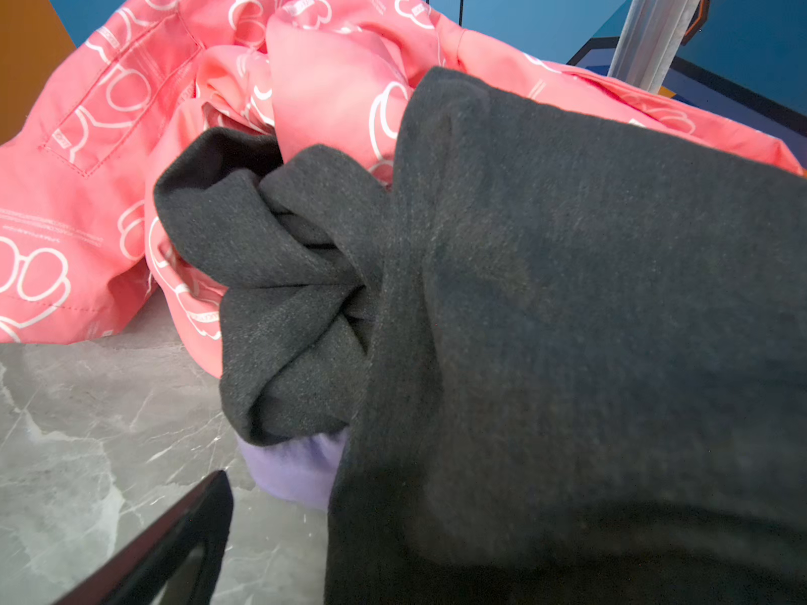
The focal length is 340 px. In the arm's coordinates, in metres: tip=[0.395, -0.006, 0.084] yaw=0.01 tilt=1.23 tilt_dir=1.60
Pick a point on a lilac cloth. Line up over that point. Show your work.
Lilac cloth: pixel (291, 467)
Going straight down, the gripper lands at: (404, 543)
Offset right in the image: about -0.048 m
Offset up in the image: about 0.022 m
Image right, in the arm's axes = (cos(yaw), sin(yaw)) = (cos(0.01), sin(0.01)) = (1.000, 0.010)
Image up, in the arm's axes = (-sin(yaw), cos(yaw)) = (-0.010, 1.000)
Move = offset right * image right + offset up * image up = -0.048 * (1.000, 0.010) + 0.022 * (-0.010, 1.000) = (-0.048, 0.022) m
Target = tip + move = (0.395, -0.006) + (-0.048, 0.022) = (0.347, 0.016) m
Length of the move = sqrt((-0.048)^2 + 0.022^2) = 0.053 m
Lined up before moving (within 0.02 m)? 0.053 >= 0.02, so no
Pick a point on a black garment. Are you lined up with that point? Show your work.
Black garment: pixel (604, 473)
Going straight down, the gripper lands at: (404, 543)
Offset right in the image: about 0.042 m
Offset up in the image: about -0.006 m (measured in the arm's xy plane; from this camera angle, the point appears above the landing spot)
Image right, in the arm's axes = (cos(yaw), sin(yaw)) = (cos(0.01), sin(0.01)) = (1.000, 0.010)
Image up, in the arm's axes = (-sin(yaw), cos(yaw)) = (-0.010, 1.000)
Move = offset right * image right + offset up * image up = 0.042 * (1.000, 0.010) + (-0.006) * (-0.010, 1.000) = (0.042, -0.006) m
Target = tip + move = (0.395, -0.006) + (0.042, -0.006) = (0.437, -0.012) m
Length of the move = sqrt(0.042^2 + (-0.006)^2) = 0.042 m
Lined up (within 0.02 m)? 0.042 >= 0.02, so no
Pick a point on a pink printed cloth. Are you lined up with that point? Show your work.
Pink printed cloth: pixel (49, 246)
Going straight down, the gripper lands at: (404, 543)
Offset right in the image: about -0.177 m
Offset up in the image: about 0.107 m
Image right, in the arm's axes = (cos(yaw), sin(yaw)) = (cos(0.01), sin(0.01)) = (1.000, 0.010)
Image up, in the arm's axes = (-sin(yaw), cos(yaw)) = (-0.010, 1.000)
Move = offset right * image right + offset up * image up = -0.177 * (1.000, 0.010) + 0.107 * (-0.010, 1.000) = (-0.178, 0.105) m
Target = tip + move = (0.395, -0.006) + (-0.178, 0.105) = (0.217, 0.099) m
Length of the move = sqrt((-0.178)^2 + 0.105^2) = 0.207 m
Lined up (within 0.02 m)? 0.207 >= 0.02, so no
